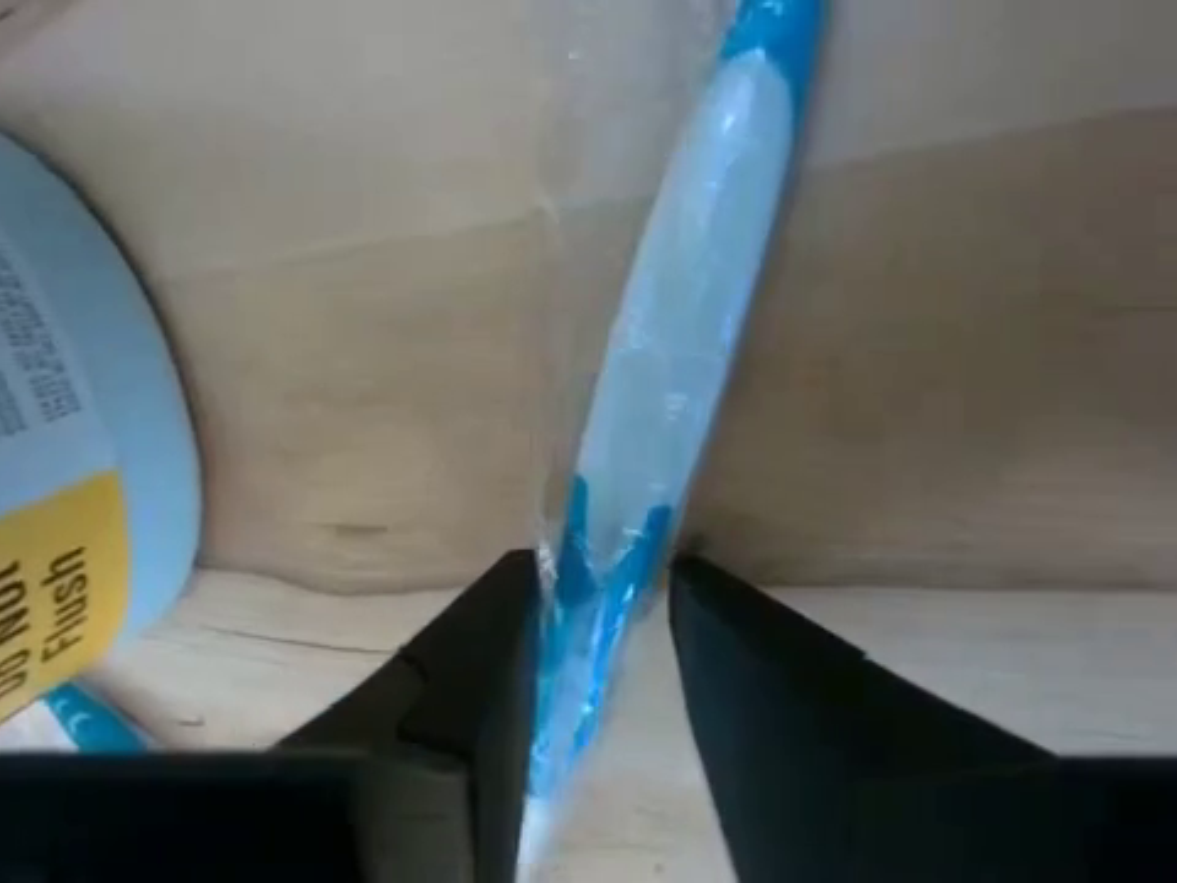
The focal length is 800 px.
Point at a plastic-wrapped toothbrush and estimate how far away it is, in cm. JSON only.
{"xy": [712, 217], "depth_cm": 7.9}
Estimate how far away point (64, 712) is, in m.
0.170
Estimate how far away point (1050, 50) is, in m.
0.067
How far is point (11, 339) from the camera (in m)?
0.108
